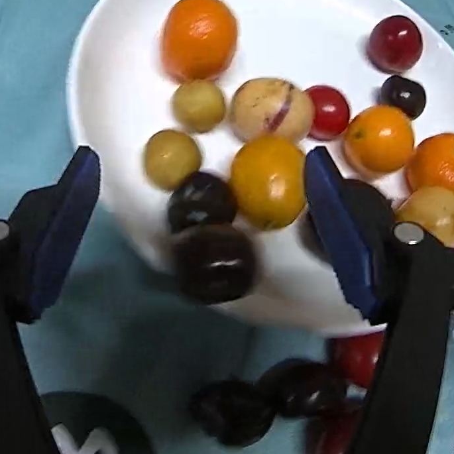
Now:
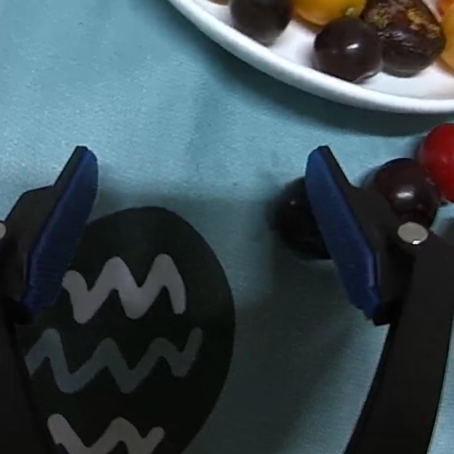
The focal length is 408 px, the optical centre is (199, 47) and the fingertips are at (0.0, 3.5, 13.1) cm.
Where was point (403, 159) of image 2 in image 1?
[318, 364]
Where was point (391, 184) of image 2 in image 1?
[301, 391]
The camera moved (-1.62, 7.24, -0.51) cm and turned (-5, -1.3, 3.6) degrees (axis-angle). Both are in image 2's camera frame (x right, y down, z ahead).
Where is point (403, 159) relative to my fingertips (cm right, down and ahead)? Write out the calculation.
Same point in image 1: (318, 364)
Lens distortion: too large to triangulate
Depth: about 13.7 cm
Right of the camera: about 7.7 cm
Down from the camera: about 4.3 cm
From the fingertips = (right, down, depth) - fingertips = (7.7, 4.3, 13.7) - (0.0, 3.5, 13.1) = (7.7, 0.8, 0.6) cm
If I closed now, would that point be between the fingertips? no
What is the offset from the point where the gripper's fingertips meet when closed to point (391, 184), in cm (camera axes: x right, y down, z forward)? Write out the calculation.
Same point in image 1: (301, 391)
Lens distortion: too large to triangulate
Depth: about 12.7 cm
Right of the camera: about 6.8 cm
Down from the camera: about 4.9 cm
From the fingertips = (right, down, depth) - fingertips = (6.8, 4.9, 12.7) - (0.0, 3.5, 13.1) = (6.8, 1.4, -0.4) cm
If I closed now, would that point be between the fingertips? no
